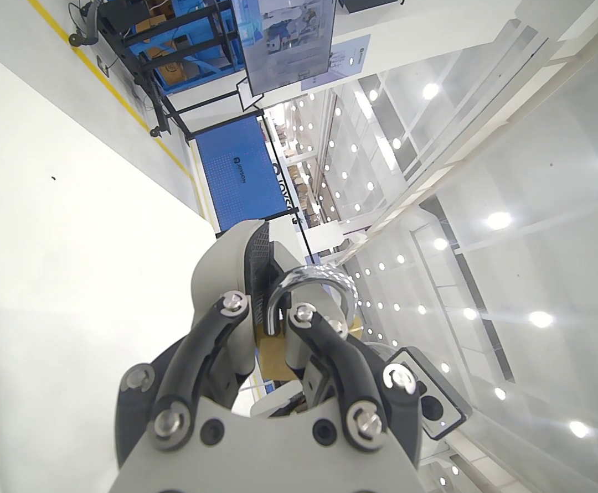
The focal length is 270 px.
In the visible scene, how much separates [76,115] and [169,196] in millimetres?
1404

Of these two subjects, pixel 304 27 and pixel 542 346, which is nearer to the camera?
pixel 304 27

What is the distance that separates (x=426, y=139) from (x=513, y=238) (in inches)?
98.13

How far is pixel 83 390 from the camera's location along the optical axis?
193 millimetres

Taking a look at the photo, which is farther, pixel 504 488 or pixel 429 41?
pixel 504 488

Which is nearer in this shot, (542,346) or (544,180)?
(544,180)

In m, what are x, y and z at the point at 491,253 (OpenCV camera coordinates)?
(3.624, 0.136, 5.172)

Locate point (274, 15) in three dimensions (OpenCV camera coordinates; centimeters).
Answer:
(-17.7, -175.3, 193.6)

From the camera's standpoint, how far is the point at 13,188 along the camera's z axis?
6.87 inches

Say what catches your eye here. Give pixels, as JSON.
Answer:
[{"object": "silver shackle", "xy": [311, 280]}, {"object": "brass lock", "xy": [277, 353]}]

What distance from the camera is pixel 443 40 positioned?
122.80 inches

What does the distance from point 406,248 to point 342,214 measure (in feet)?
6.715

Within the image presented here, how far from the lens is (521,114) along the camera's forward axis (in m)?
4.136

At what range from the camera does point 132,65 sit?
1940 mm

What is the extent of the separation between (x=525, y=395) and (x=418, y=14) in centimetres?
657.8

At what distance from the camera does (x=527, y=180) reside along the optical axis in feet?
14.219

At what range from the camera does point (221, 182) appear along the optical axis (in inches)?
135.64

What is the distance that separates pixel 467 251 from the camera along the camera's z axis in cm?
565.6
